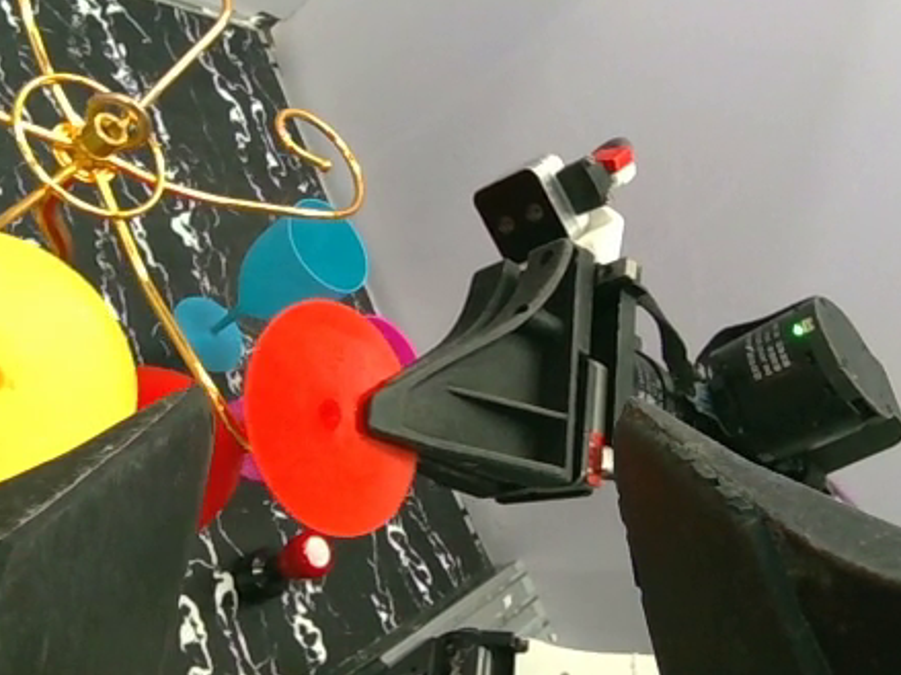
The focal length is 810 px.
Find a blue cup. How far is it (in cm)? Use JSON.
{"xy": [216, 337], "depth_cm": 70.3}
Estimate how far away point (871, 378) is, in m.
0.322
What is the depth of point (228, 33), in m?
0.951
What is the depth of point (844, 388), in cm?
31.2
